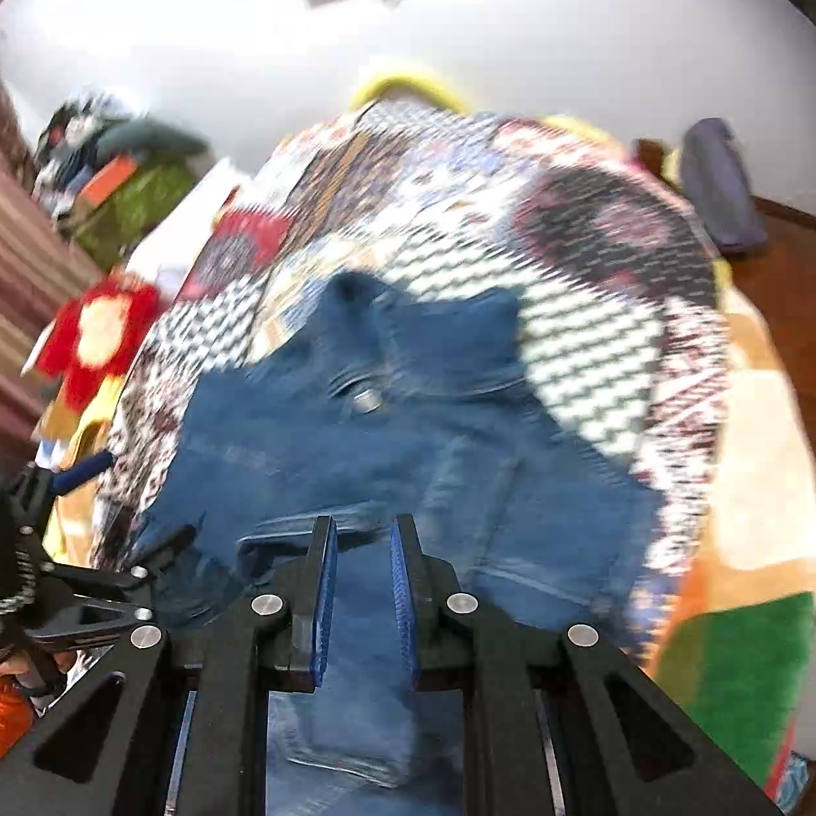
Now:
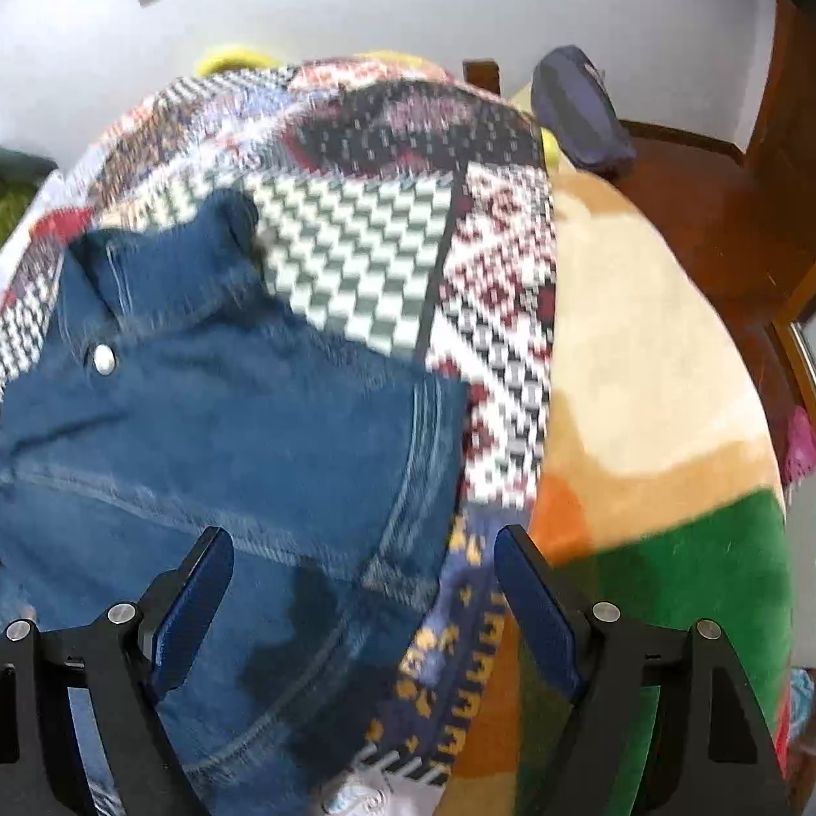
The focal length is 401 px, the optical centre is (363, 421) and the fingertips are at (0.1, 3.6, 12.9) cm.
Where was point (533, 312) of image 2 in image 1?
[707, 447]
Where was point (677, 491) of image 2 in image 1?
[759, 584]
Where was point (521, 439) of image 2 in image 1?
[685, 535]
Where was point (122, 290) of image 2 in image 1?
[390, 341]
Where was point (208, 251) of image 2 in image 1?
[491, 341]
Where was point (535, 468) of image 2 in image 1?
[690, 555]
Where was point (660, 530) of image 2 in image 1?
[743, 606]
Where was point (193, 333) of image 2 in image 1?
[464, 403]
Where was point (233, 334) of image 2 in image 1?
[502, 415]
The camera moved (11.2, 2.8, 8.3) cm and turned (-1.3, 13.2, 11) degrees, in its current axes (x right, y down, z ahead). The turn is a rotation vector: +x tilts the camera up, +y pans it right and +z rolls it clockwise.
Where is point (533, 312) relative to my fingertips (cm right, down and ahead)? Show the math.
Same point in image 1: (707, 447)
Lens distortion: significant, but it mostly cancels in the depth
Corrected for the turn = (707, 447) rotated by (1.3, -13.2, -11) degrees = (570, 386)
Disparity in y = 386 - 312 = 74 px
Pixels from centre = 386 - 421 = -35 px
Depth = (focal length · move down - pixels from centre · move ahead) / disparity = (401 · 2.8 - (-35) · 8.3) / 74 = (1122.8 - (-290.5)) / 74 = 1413.3 / 74 = 19.1 cm
Right of the camera ≈ 8.8 cm
Down from the camera ≈ -5.7 cm
Offset = (right, down, depth) - fingertips = (8.8, -5.7, 19.1) - (0.1, 3.6, 12.9) = (8.7, -9.3, 6.2) cm
Would closing now pinch that exact spot? no
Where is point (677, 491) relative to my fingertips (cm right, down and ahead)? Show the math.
Same point in image 1: (759, 584)
Lens distortion: too large to triangulate
Depth ≈ 13.9 cm
Right of the camera ≈ 14.3 cm
Down from the camera ≈ 3.2 cm
Offset = (right, down, depth) - fingertips = (14.3, 3.2, 13.9) - (0.1, 3.6, 12.9) = (14.2, -0.4, 1.0) cm
Would closing now pinch that exact spot? no
